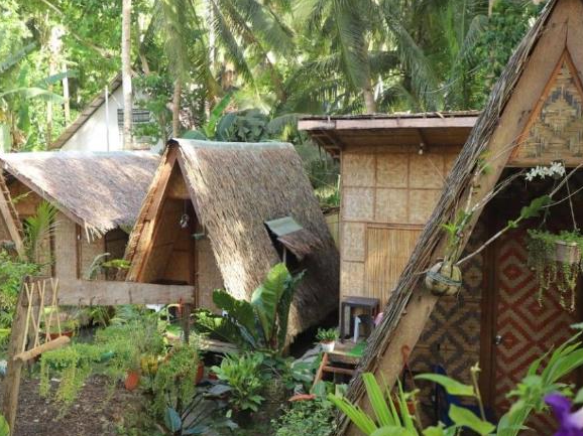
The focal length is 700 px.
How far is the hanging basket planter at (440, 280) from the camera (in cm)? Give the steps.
Endpoints: (424, 279), (462, 279)
Actual size ≈ 22.4 cm
Apparent size = 462 − 424 = 38 px
Depth = focal length × actual size ÷ apparent size = 700 × 22.4 ÷ 38 = 412.6 cm
